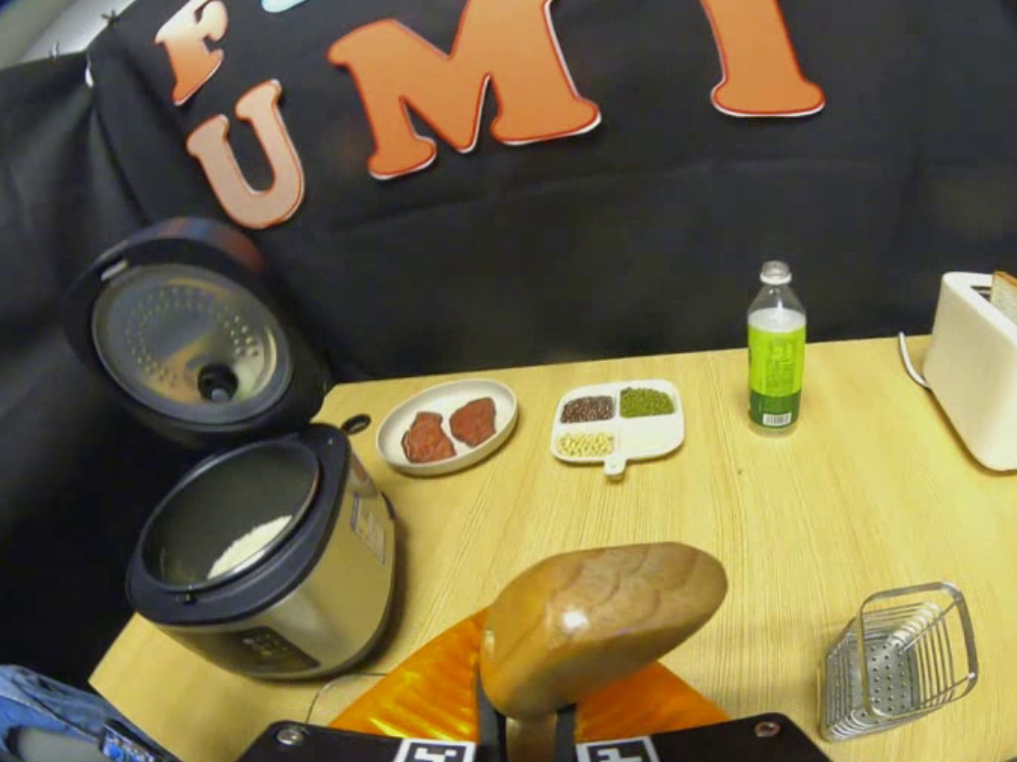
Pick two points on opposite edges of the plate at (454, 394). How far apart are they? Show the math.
Physical size ≈ 20.4 cm
Edges: (378, 450), (516, 404)
Apparent size = √((516 − 378)² + (450 − 404)²) = 145 px
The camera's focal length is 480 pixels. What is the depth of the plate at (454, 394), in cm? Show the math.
Distance = focal length × physical size ÷ apparent size = 480 × 20.4 ÷ 145 = 67.5 cm
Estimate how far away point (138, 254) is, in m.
0.25
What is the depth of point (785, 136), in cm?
48.8
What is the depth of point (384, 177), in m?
0.64
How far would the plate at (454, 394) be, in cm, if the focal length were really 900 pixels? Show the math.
Distance = focal length × physical size ÷ apparent size = 900 × 20.4 ÷ 145 = 126.6 cm
